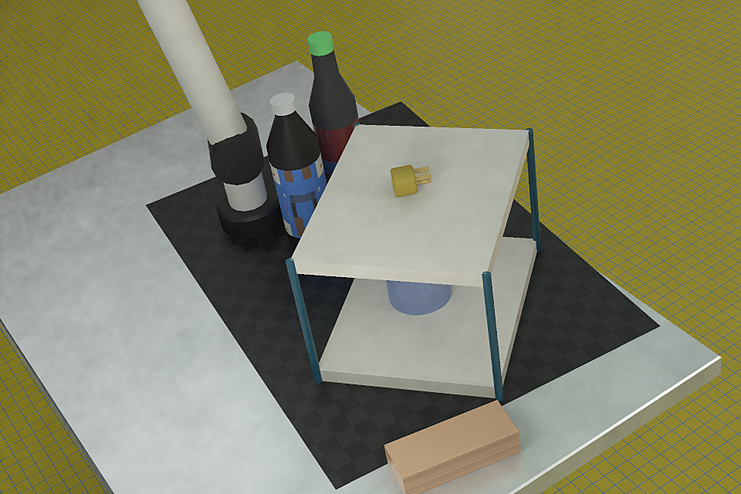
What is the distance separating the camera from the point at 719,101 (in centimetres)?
283.8

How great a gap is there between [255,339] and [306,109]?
496 mm

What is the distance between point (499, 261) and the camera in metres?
1.401

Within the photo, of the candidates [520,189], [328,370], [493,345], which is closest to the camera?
[493,345]

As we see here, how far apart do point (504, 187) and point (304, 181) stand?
29.2 cm

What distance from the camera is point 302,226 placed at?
1480mm

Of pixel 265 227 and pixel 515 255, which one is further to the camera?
pixel 265 227

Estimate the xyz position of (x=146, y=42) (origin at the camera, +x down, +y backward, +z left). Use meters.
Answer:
(-0.608, -3.502, 0.665)

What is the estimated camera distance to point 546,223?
2.571m

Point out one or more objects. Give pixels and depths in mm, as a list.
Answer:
- block [452,448]: 1166 mm
- plug [408,179]: 1243 mm

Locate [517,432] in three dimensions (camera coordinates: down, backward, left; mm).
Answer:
(184, -1173, -146)

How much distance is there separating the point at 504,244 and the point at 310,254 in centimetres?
31.1

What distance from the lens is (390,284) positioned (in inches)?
52.68

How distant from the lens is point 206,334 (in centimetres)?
140.0

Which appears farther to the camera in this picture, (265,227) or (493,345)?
(265,227)

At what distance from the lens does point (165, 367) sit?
1365 mm

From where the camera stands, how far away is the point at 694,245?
2445mm

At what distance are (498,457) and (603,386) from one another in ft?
0.487
